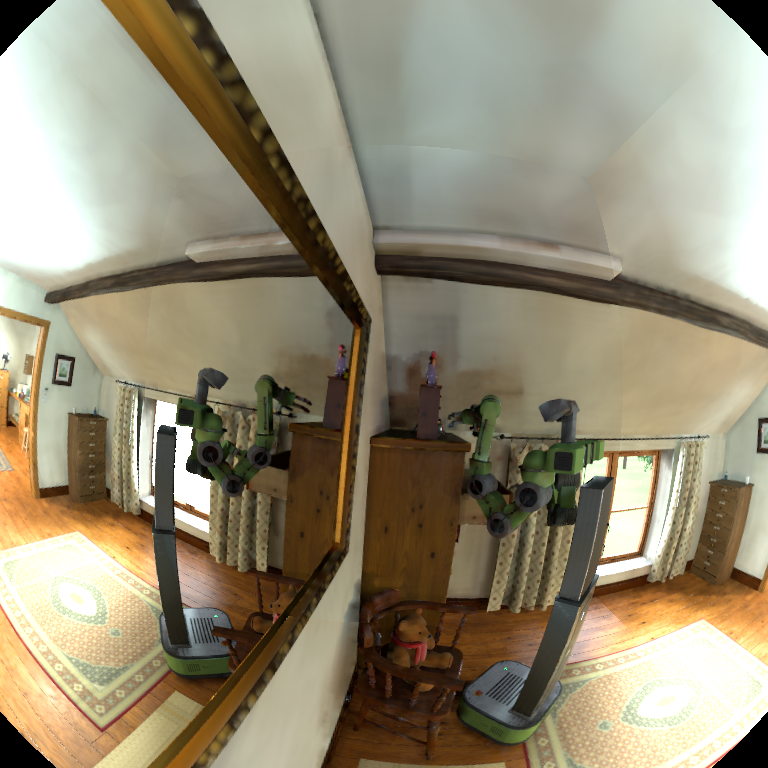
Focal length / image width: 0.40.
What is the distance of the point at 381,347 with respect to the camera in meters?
1.599

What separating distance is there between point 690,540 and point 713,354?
6.577ft

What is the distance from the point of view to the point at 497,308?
1.449 meters

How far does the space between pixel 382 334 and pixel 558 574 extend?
7.785 feet

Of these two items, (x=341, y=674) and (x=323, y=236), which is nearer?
(x=323, y=236)

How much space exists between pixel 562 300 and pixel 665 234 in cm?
65.9

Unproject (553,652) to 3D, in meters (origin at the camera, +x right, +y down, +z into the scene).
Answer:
(0.666, 1.056, 0.726)

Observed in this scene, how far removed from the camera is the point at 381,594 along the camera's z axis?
113.5 centimetres

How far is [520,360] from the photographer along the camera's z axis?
1.667m

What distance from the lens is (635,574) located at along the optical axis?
1840mm

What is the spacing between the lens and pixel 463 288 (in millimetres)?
1401

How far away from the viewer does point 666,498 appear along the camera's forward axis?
6.278 ft

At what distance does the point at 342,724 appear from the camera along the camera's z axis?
81.1 centimetres

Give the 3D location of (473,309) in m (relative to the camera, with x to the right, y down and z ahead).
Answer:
(0.457, -0.381, 1.478)

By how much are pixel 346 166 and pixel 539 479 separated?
1.114m

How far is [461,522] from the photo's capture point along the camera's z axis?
1350 millimetres

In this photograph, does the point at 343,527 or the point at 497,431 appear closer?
the point at 343,527

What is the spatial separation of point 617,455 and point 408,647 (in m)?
2.493

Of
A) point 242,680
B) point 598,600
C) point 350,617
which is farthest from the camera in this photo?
point 598,600

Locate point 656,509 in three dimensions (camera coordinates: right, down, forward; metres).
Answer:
(2.780, 1.280, 2.025)

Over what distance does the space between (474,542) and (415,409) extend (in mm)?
1190

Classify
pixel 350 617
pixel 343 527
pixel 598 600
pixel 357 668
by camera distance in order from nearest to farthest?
pixel 343 527, pixel 350 617, pixel 357 668, pixel 598 600

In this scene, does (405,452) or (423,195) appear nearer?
(423,195)
